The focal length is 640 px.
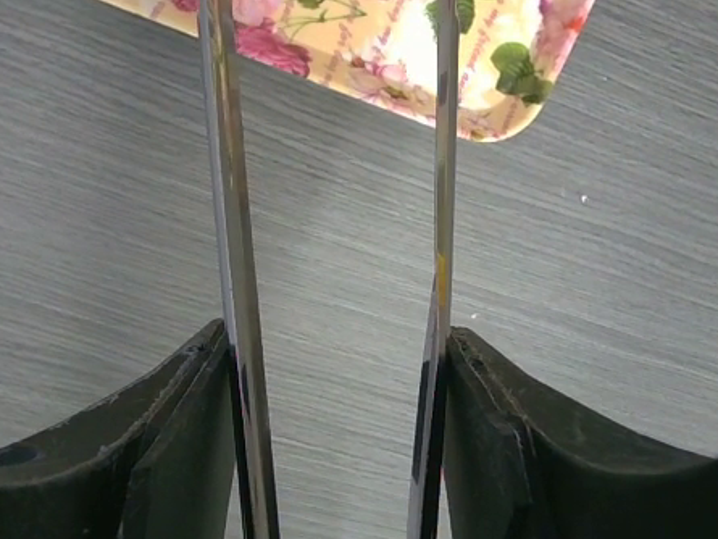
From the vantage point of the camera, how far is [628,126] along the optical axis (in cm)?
26.9

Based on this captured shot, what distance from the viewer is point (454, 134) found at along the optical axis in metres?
0.26

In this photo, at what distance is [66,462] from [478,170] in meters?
0.23

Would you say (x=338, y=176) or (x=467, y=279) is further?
(x=467, y=279)

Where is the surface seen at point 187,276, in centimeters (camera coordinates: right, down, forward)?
(-7.8, 0.3, 28.8)

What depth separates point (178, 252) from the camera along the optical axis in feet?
0.93

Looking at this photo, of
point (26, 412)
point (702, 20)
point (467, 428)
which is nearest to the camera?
point (467, 428)

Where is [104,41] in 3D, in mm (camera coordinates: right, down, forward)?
(-101, -90, 247)

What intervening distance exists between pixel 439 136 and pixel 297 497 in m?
0.21

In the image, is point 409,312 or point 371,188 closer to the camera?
point 371,188

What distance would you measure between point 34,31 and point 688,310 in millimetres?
314

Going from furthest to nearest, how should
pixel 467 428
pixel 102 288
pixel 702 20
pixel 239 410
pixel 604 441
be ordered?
1. pixel 102 288
2. pixel 702 20
3. pixel 239 410
4. pixel 467 428
5. pixel 604 441

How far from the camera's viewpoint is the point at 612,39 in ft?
0.83

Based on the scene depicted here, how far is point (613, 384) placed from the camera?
0.32 m

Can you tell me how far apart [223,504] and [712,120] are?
0.837 feet

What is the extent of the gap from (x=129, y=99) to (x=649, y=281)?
24.6cm

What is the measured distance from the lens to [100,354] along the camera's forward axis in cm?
30.2

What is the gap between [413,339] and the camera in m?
0.31

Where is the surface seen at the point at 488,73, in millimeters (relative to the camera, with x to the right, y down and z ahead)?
(52, -79, 254)

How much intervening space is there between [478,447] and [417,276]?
0.20 meters

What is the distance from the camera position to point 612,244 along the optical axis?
29.0cm

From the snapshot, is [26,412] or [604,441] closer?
[604,441]

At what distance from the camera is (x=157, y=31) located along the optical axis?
0.808 ft
